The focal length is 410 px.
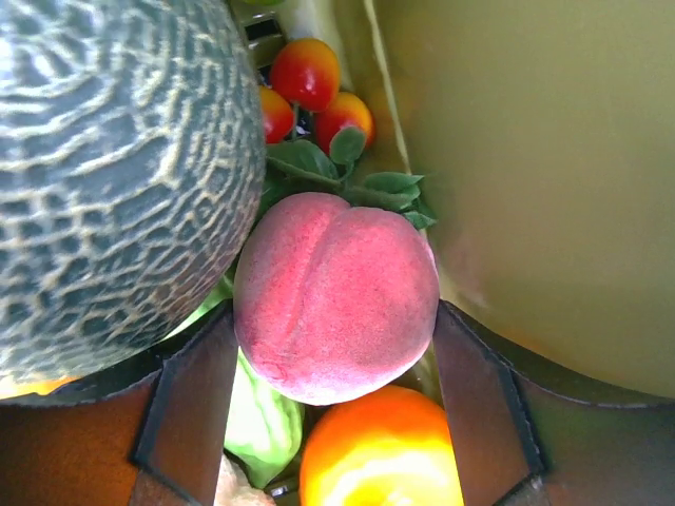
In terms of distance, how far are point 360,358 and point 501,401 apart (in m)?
0.04

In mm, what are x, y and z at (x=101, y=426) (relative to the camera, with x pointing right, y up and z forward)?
(-36, -25, 61)

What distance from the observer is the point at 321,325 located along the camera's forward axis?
11.9cm

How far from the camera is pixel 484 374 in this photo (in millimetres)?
94

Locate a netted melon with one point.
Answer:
(116, 179)

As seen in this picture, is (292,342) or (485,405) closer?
(485,405)

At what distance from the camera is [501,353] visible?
0.09 meters

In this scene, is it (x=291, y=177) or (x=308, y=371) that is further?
(x=291, y=177)

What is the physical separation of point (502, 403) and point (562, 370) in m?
0.01

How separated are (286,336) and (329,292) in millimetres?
18

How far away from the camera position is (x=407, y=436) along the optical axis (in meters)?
0.17

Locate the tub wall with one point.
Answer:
(527,158)

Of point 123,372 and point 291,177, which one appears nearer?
point 123,372

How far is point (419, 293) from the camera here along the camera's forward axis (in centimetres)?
12.7

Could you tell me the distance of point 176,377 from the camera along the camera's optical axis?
0.287 ft

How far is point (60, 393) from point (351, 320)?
0.07 meters

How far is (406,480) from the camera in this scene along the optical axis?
0.17 metres

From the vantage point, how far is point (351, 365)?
4.69 inches

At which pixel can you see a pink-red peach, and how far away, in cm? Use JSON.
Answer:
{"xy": [335, 295], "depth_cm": 12.0}

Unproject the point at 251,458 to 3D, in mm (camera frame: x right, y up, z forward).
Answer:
(-38, -86, 175)
